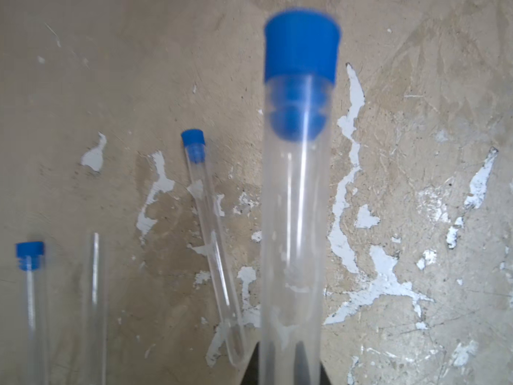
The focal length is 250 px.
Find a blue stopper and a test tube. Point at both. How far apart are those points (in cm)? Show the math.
Blue stopper: pixel (32, 248), depth ≈ 19.7 cm
Test tube: pixel (201, 188), depth ≈ 19.1 cm
Gap across the image ≈ 14.4 cm
Depth gap = 19.7 - 19.1 = 0.6 cm
Distance = √(gap across the image² + depth gap²) = √(14.4² + 0.6²) = 14.4 cm
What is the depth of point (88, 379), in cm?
19.0
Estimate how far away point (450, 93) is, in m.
0.171
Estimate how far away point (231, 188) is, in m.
0.188
